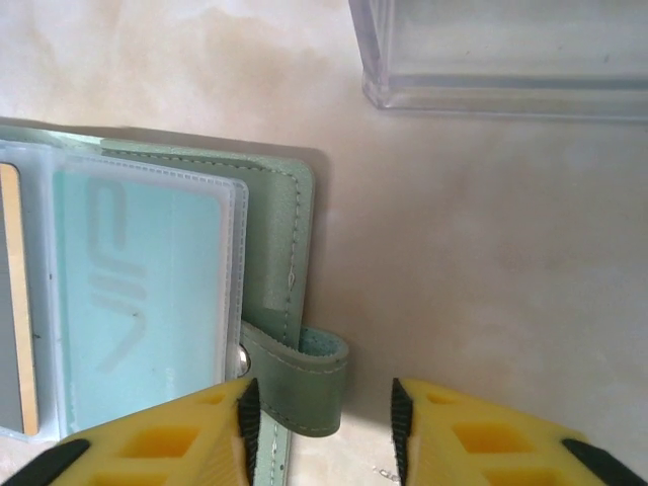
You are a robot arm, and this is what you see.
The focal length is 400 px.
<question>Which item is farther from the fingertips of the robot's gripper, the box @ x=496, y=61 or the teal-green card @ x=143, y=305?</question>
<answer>box</answer>
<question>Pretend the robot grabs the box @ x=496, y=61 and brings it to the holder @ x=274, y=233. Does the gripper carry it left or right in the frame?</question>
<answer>left</answer>
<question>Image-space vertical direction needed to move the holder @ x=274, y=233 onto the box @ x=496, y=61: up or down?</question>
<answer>up</answer>
